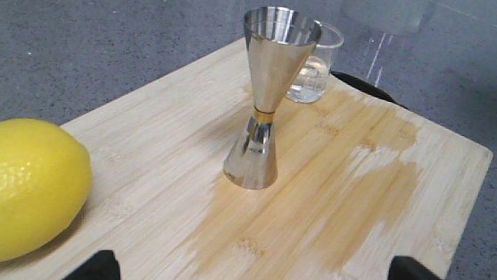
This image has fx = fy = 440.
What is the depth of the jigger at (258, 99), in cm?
29.3
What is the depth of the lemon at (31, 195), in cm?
22.5
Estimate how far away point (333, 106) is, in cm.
41.8
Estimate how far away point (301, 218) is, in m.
0.300
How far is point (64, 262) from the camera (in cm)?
24.0
